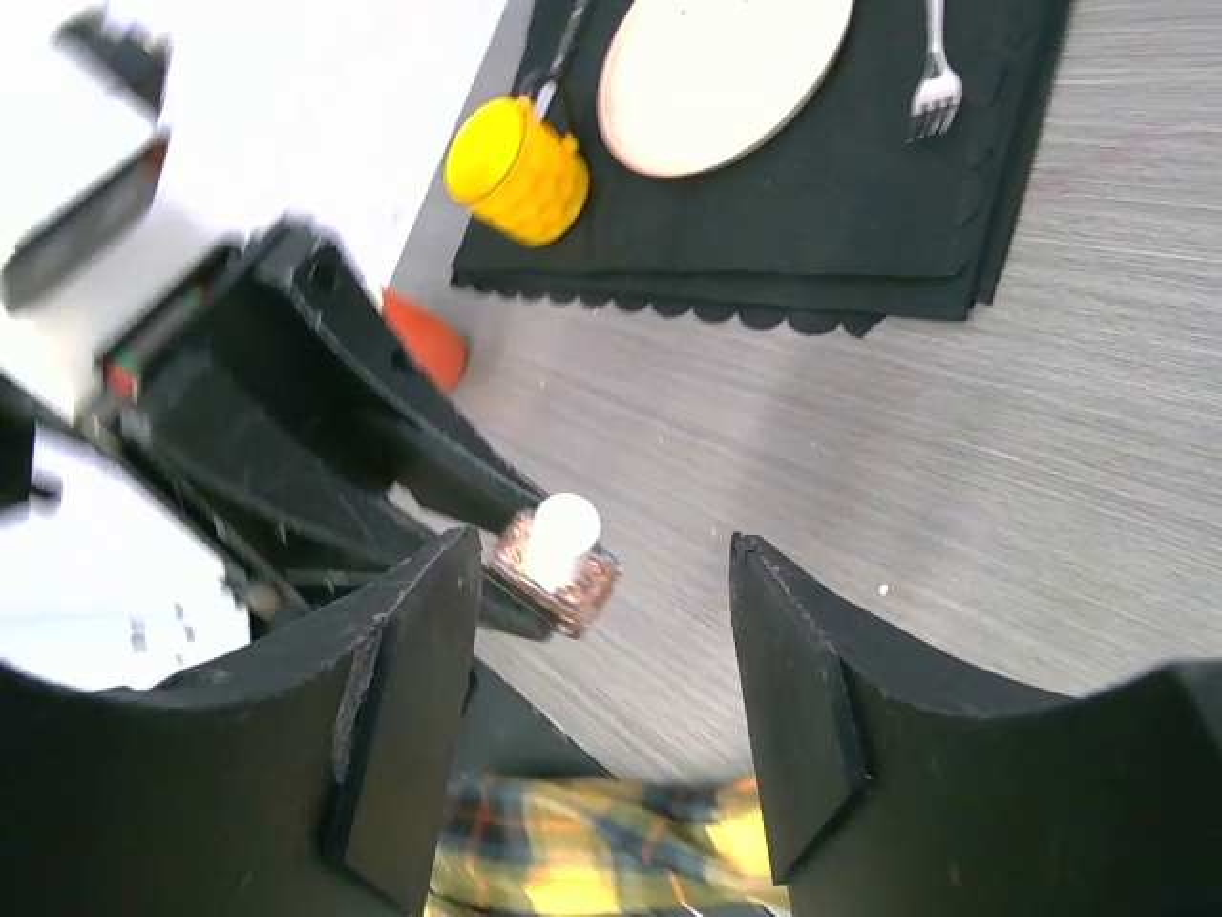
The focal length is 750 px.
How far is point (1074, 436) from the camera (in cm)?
37.4
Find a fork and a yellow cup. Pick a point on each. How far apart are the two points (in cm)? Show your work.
Fork: pixel (940, 90), depth ≈ 44.5 cm
Yellow cup: pixel (520, 172), depth ≈ 55.3 cm
Offset across the image ≈ 26.6 cm
Depth offset = 55.3 - 44.5 = 10.8 cm
Total distance = sqrt(offset across the image^2 + depth offset^2) = sqrt(26.6^2 + 10.8^2) = 28.7 cm
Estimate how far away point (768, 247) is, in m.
0.495
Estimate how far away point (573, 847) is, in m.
0.443
